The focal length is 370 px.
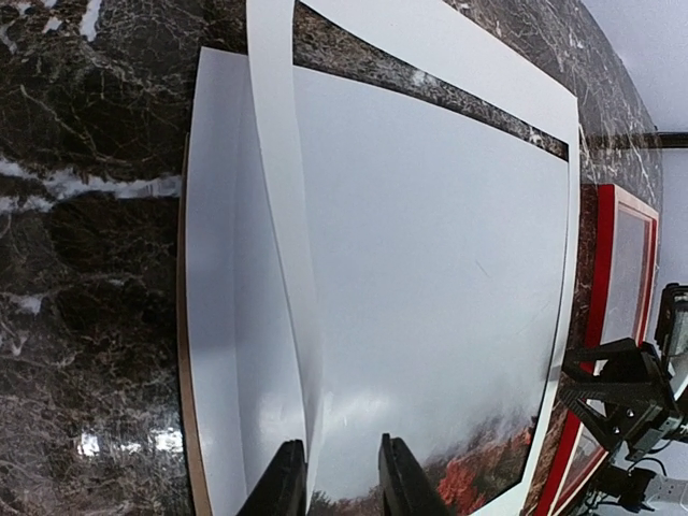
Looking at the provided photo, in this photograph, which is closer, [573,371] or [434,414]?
[434,414]

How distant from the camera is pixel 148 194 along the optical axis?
0.358 feet

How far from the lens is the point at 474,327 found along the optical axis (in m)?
0.20

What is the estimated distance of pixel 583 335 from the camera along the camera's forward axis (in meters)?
0.32

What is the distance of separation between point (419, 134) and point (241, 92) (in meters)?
0.09

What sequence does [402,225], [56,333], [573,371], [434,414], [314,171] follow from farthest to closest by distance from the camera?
[573,371] > [434,414] > [402,225] > [314,171] > [56,333]

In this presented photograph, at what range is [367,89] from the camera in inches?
5.82

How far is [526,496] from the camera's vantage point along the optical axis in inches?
11.71

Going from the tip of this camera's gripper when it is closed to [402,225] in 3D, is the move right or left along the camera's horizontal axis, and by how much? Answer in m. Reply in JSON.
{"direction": "right", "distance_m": 0.028}

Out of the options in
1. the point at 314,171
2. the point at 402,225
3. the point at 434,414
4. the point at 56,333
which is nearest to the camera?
the point at 56,333

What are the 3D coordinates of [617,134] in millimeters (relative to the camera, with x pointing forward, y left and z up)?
(353, -358, 158)

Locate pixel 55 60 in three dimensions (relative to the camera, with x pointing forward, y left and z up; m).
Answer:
(0.084, 0.092, 0.065)

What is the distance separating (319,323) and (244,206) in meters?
0.05

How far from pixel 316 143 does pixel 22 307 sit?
4.79 inches

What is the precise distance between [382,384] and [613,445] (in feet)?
0.79

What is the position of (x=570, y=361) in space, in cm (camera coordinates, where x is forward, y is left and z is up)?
(28.1, -21.5, -9.3)

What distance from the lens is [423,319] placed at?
6.93 inches

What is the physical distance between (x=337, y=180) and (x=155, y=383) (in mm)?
103

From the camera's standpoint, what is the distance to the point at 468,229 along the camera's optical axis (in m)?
0.19

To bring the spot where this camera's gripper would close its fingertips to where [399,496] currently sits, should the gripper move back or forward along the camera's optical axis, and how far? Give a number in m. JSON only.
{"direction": "back", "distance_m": 0.026}

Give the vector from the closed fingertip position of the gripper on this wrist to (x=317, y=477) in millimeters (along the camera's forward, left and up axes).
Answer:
(59, 10, -48)

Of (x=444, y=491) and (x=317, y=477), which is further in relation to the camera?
(x=444, y=491)

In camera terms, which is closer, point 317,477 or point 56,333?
point 56,333

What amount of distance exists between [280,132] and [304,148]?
0.01 m

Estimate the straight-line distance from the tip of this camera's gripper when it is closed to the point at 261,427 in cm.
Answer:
5.5

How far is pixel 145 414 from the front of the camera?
11.4 cm

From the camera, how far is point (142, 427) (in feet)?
0.37
